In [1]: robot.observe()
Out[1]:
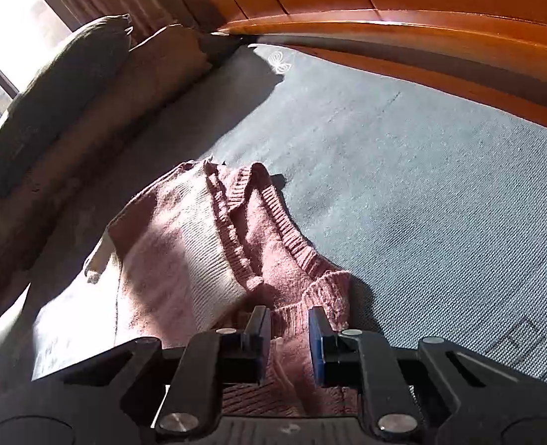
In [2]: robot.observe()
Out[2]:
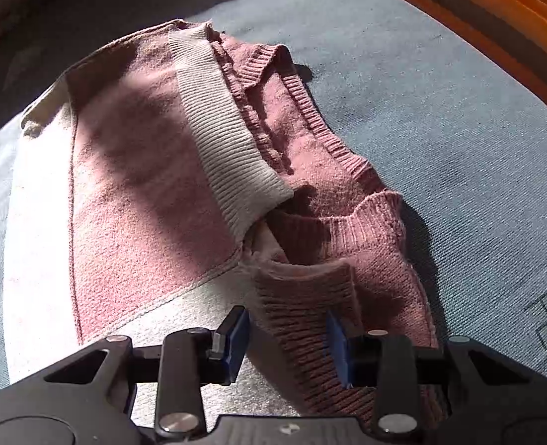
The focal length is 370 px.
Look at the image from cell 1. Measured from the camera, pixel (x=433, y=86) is 29.2 centimeters away.
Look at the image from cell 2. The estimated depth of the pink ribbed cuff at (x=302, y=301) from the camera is 18.4 centimeters.
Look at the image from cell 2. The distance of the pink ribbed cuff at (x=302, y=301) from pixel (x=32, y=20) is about 89.9 centimeters.
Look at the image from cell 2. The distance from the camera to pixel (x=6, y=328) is 23.4 centimeters.
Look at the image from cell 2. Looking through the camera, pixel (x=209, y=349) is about 10.0 centimeters away.
